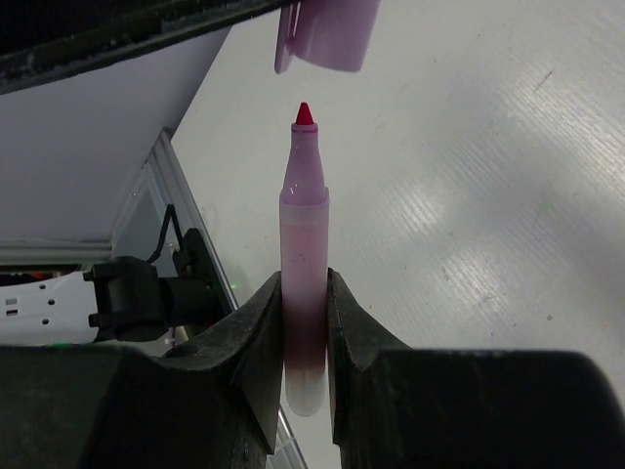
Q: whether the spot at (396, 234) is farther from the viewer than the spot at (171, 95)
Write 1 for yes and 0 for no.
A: 0
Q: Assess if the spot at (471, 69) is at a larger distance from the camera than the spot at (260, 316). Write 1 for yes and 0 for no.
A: 1
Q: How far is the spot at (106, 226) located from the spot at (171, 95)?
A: 31.0 centimetres
